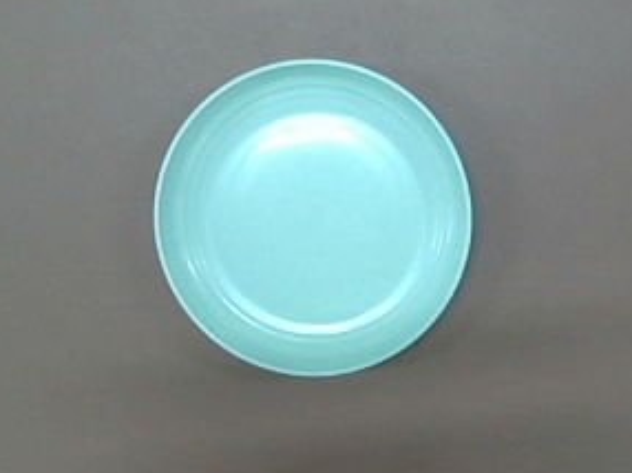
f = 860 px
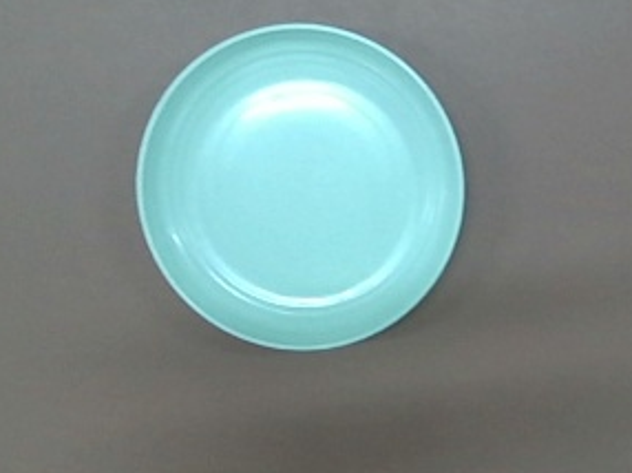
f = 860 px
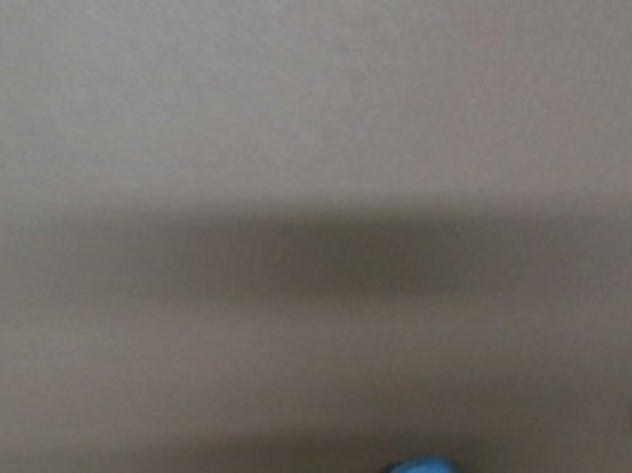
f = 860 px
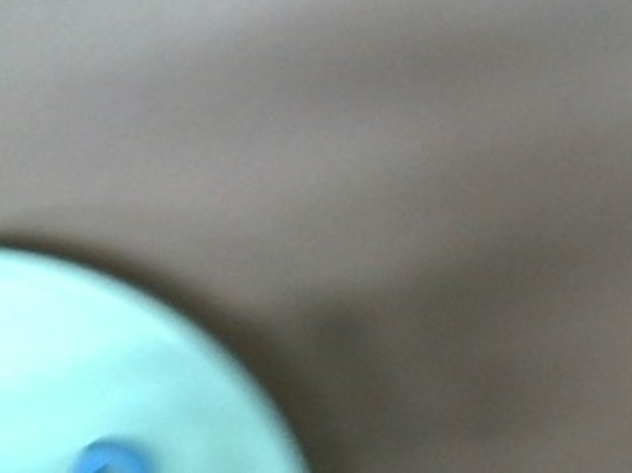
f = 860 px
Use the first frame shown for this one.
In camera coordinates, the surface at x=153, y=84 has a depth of 22.1 in.
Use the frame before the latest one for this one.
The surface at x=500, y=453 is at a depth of 11.3 in.
